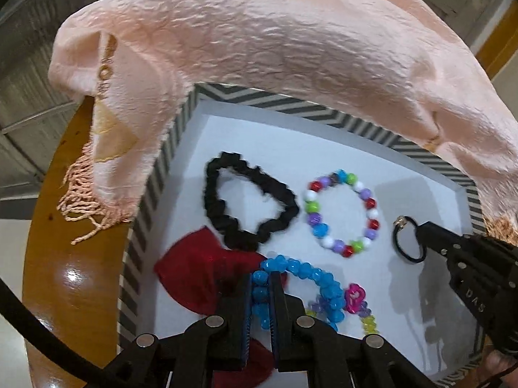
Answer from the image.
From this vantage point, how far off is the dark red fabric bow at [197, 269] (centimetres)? 12.2
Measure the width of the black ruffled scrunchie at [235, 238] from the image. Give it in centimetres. 5.1
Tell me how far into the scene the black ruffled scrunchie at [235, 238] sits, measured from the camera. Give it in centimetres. 13.9
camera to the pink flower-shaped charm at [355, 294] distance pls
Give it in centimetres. 14.6
